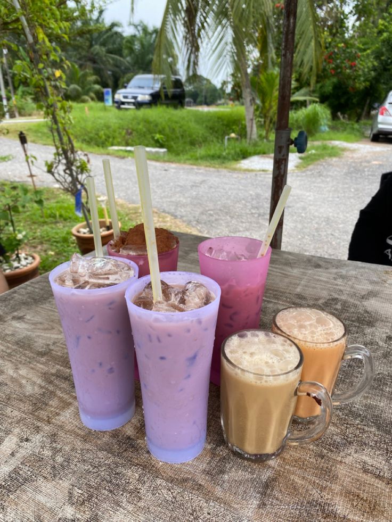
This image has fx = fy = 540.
> the brown drink with ice near (139, 248), width
Report lengths in mm.
89 millimetres
> Hey, how wide's the white straw near (148, 220), in mm?
10 millimetres
> How wide must the gripper open to fit around the pink cup with ice near (235, 286), in mm?
77 millimetres
> Measure longest side of the pink cup with ice near (235, 286). Report lengths in mm.
176 millimetres
